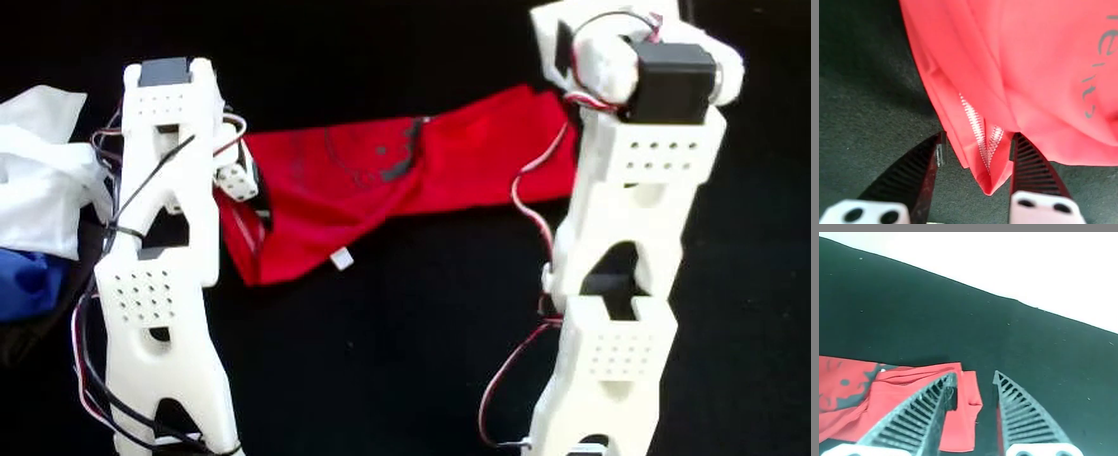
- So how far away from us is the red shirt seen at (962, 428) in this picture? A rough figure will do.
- Roughly 33 cm.
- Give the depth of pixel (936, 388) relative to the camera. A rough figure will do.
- Roughly 12 cm.
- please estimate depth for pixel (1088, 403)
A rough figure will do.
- Roughly 39 cm.
